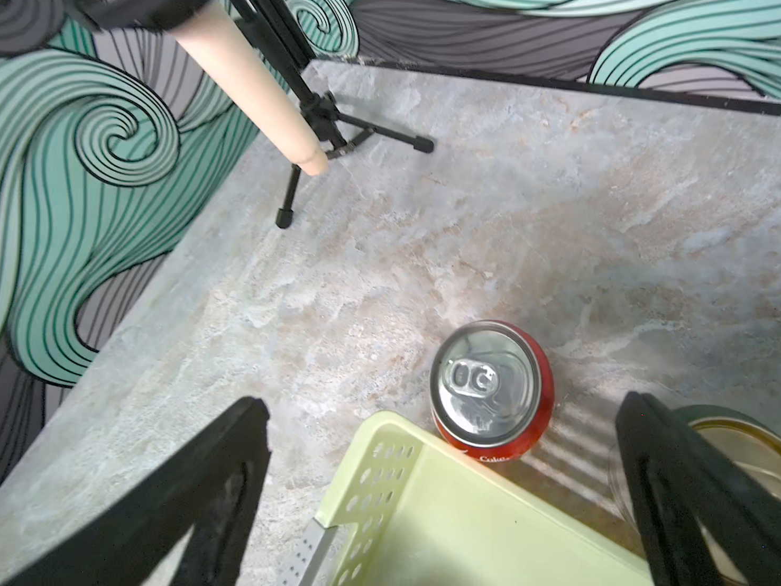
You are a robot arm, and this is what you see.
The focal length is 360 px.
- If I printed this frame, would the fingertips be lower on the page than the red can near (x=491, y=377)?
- Yes.
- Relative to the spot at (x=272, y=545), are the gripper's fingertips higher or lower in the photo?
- Higher.
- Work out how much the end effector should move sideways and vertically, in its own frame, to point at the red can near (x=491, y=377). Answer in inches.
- Right by 1.0 in, then down by 1.5 in.
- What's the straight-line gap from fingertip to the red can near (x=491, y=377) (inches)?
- 3.3 in.
